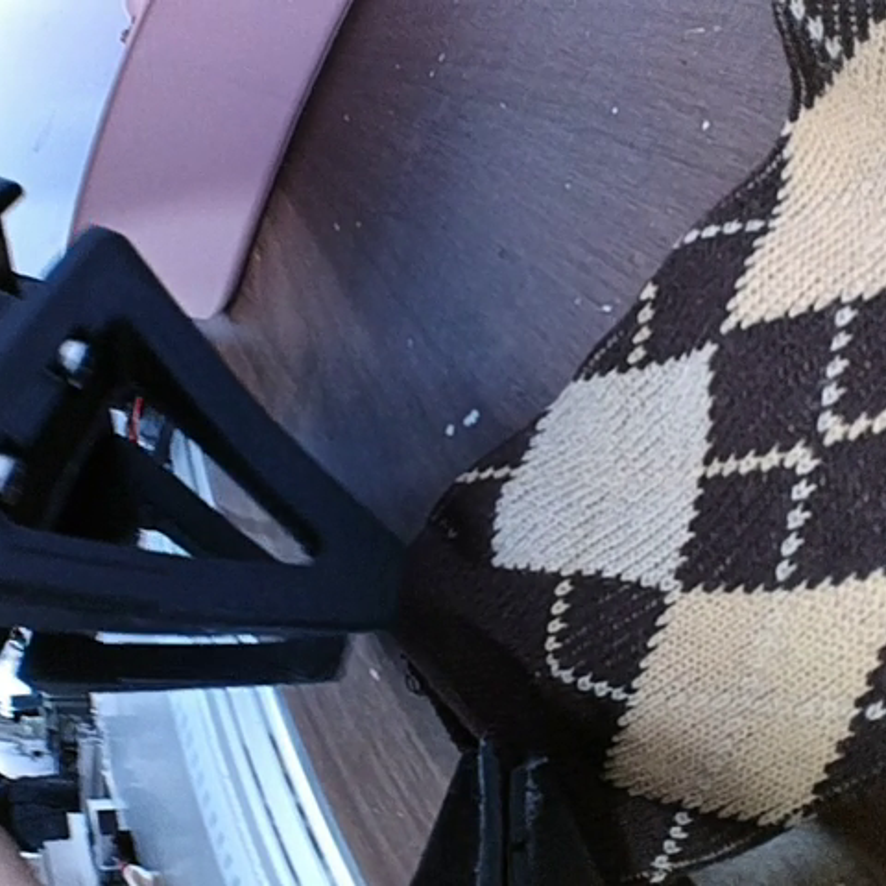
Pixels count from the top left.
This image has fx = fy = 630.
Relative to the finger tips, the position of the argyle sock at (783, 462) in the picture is higher.
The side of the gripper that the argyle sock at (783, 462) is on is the right.
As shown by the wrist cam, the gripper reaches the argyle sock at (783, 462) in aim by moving up.
